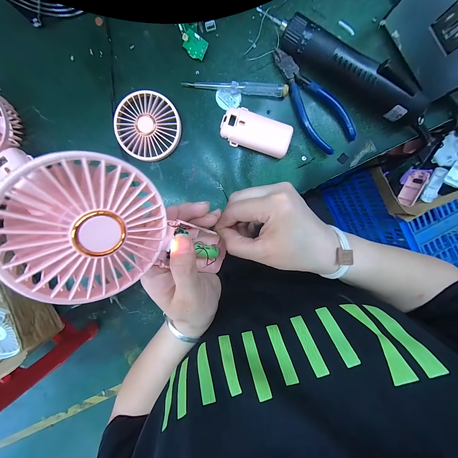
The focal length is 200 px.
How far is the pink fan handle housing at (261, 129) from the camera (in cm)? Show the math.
Edges: (221, 121), (290, 143)
True size across the view ≈ 9.8 cm
Apparent size = √((290 - 221)² + (143 - 121)²) = 72 px
Depth = focal length · true size / apparent size = 200 · 9.8 / 72 = 27.2 cm
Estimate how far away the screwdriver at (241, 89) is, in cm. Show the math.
Edges: (181, 84), (288, 91)
True size across the view ≈ 14.3 cm
Apparent size = √((288 - 181)² + (91 - 84)²) = 107 px
Depth = focal length · true size / apparent size = 200 · 14.3 / 107 = 26.7 cm
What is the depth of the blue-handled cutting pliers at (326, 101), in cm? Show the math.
Edges: (276, 48), (349, 141)
True size across the view ≈ 16.0 cm
Apparent size = √((349 - 276)² + (141 - 48)²) = 118 px
Depth = focal length · true size / apparent size = 200 · 16.0 / 118 = 27.1 cm
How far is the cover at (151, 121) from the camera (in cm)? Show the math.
Edges: (148, 90), (148, 162)
True size across the view ≈ 9.8 cm
Apparent size = 162 - 90 = 72 px
Depth = focal length · true size / apparent size = 200 · 9.8 / 72 = 27.2 cm
